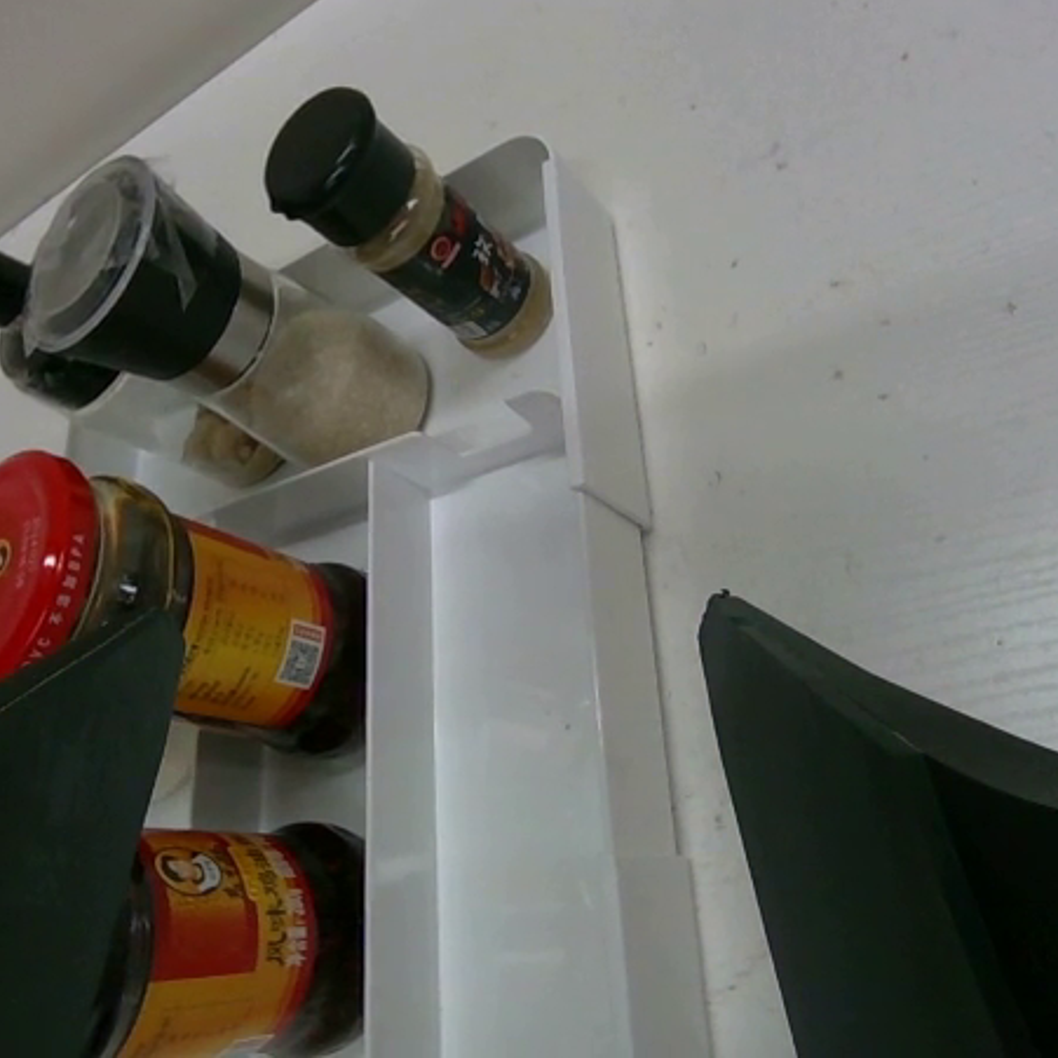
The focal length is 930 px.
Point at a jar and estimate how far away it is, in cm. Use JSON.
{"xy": [341, 177], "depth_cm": 25.5}
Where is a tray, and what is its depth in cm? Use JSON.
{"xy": [529, 887], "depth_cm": 26.3}
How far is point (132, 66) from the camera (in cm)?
59.1
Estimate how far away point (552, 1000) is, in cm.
24.9
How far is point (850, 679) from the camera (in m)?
0.104
